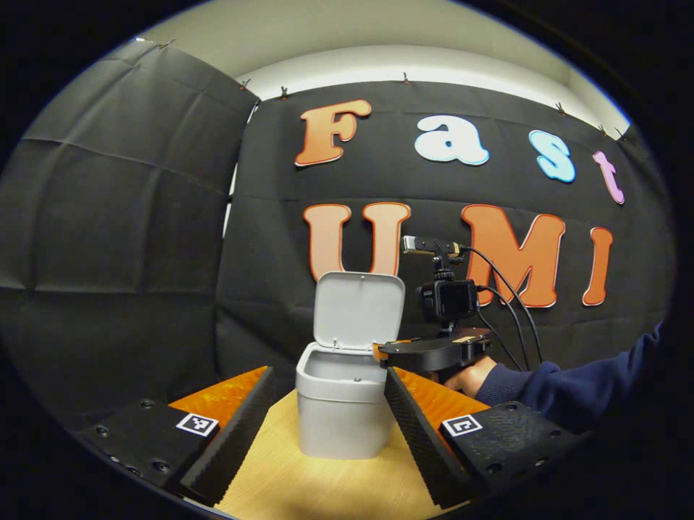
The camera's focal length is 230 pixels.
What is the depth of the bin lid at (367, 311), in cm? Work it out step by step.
True span ≈ 21.6 cm
Opposite edges: (314, 307), (401, 315)
Span in pixels = √((401 − 314)² + (315 − 307)²) = 87 px
Distance from the camera = focal length × true span ÷ span in pixels = 230 × 21.6 ÷ 87 = 57.1 cm
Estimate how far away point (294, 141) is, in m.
0.830
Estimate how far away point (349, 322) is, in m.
0.552
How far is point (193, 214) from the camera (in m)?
0.663
